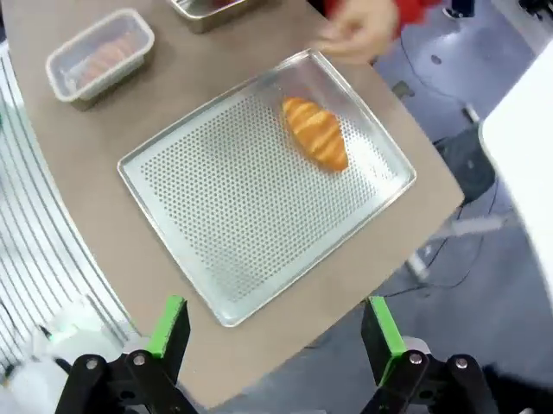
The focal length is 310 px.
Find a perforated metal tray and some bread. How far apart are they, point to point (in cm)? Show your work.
Perforated metal tray: at (246, 215), depth: about 47.0 cm
Bread: at (314, 125), depth: about 45.7 cm
Difference in the image plane: about 16.9 cm
Depth difference = 47.0 - 45.7 = 1.3 cm
Total distance = sqrt(difference in the image plane^2 + depth difference^2) = sqrt(16.9^2 + 1.3^2) = 16.9 cm
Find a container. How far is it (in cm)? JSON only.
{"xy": [91, 64], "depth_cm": 43.1}
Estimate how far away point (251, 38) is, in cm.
52.0
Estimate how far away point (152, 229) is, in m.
0.446
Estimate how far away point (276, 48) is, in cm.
52.4
